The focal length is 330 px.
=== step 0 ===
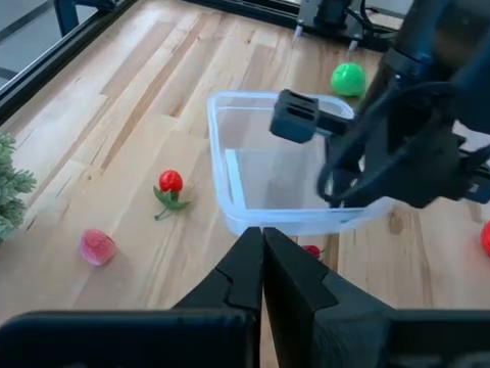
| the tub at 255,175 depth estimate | 14.4 in. |
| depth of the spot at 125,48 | 20.2 in. |
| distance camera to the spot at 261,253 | 3.4 in. |
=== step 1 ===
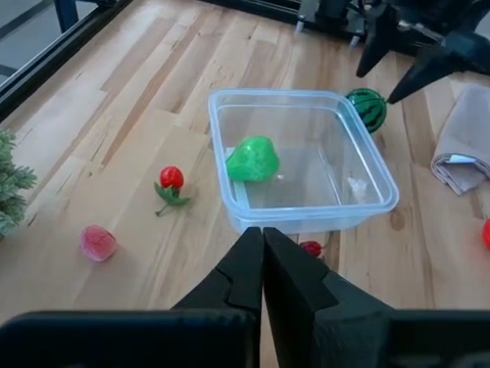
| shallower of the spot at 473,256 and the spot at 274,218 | The spot at 274,218. |
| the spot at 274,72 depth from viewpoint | 20.8 in. |
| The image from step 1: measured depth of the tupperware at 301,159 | 16.3 in. |
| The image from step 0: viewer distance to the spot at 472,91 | 6.9 in. |
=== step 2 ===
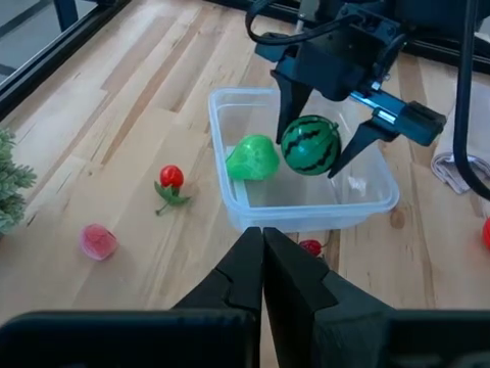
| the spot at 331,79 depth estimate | 10.8 in. |
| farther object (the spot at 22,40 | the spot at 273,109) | The spot at 22,40. |
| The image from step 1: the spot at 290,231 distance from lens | 13.0 in. |
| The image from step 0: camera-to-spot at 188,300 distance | 2.4 in. |
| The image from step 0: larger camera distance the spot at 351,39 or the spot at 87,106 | The spot at 351,39. |
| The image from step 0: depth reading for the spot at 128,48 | 20.2 in. |
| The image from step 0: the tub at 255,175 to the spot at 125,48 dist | 12.6 in. |
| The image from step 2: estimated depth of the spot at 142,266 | 11.7 in. |
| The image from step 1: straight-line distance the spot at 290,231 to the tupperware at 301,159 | 4.6 in. |
